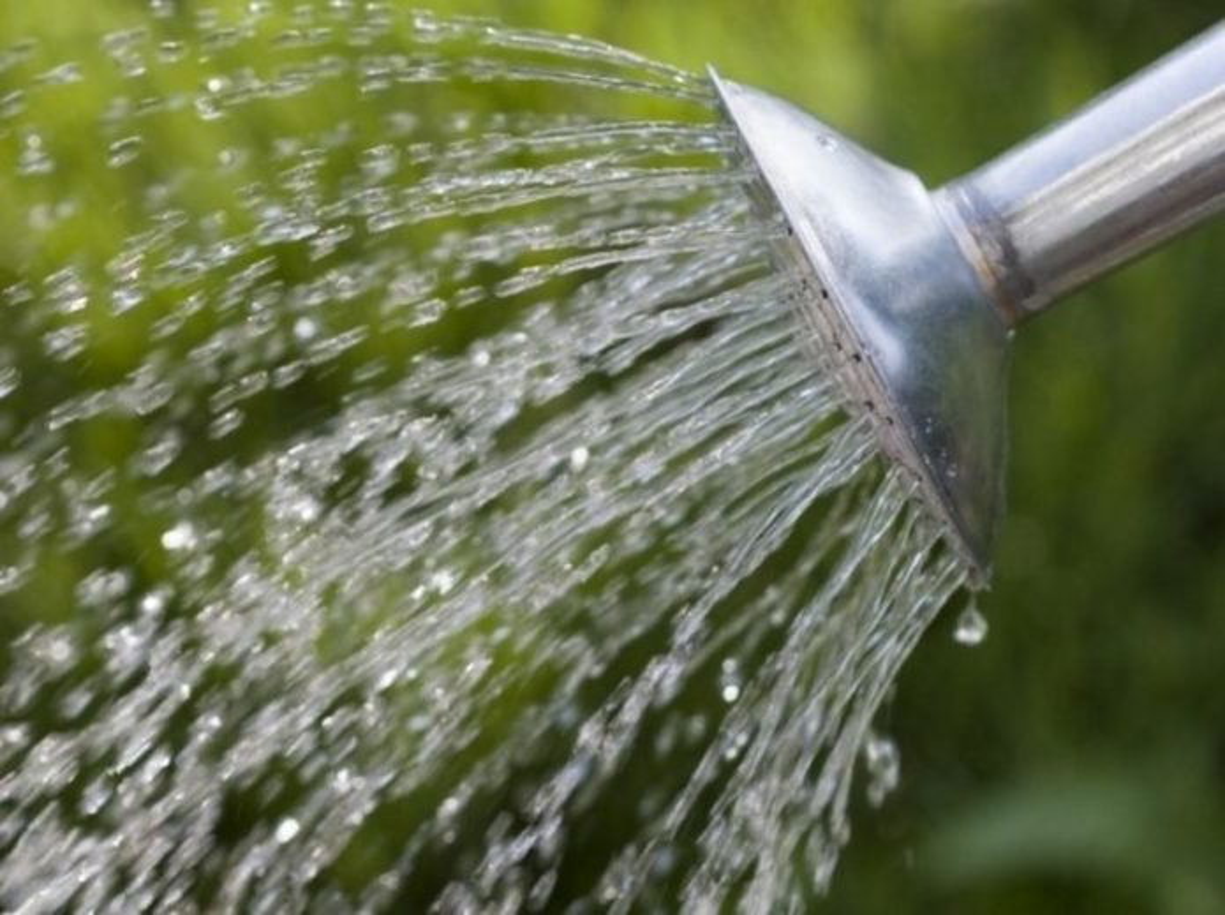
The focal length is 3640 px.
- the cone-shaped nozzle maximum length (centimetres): 10
